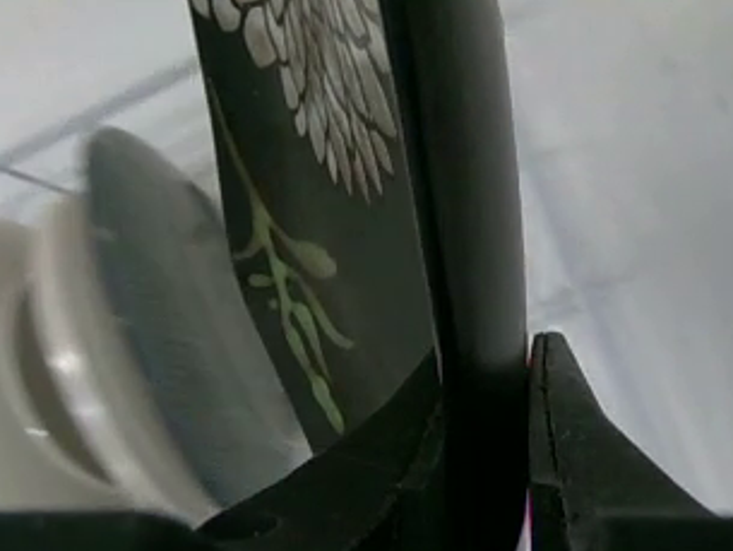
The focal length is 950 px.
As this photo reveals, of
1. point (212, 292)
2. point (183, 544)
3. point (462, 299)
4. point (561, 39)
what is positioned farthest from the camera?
point (561, 39)

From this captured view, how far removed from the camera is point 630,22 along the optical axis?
21.17 inches

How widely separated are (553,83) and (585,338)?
0.502 ft

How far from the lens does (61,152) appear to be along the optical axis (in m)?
0.671

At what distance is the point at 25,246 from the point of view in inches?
20.15

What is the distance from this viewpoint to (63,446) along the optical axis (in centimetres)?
45.9

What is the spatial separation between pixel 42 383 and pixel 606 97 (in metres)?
0.333

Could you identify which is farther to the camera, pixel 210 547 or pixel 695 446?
pixel 695 446

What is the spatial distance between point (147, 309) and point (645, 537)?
0.378 meters

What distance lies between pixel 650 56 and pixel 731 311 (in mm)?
157

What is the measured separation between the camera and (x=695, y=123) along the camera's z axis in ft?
1.705

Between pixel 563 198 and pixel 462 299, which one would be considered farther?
pixel 563 198

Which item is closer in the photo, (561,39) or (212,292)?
(212,292)

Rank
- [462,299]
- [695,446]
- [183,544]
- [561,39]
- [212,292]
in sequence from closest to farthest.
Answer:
[183,544], [462,299], [212,292], [695,446], [561,39]

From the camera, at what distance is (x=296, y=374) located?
0.889 feet

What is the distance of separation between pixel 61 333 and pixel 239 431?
85 millimetres

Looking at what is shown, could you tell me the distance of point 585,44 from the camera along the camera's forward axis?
54.7cm

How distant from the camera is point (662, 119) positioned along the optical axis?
20.75 inches

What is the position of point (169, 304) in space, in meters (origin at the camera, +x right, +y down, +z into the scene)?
(-0.079, 0.011, 0.411)

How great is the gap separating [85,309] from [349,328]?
0.753 ft

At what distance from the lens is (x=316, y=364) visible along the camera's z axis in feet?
0.854

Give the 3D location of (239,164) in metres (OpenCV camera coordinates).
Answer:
(-0.034, -0.031, 0.270)

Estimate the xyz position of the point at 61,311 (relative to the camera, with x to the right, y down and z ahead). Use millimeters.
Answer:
(-127, 15, 432)
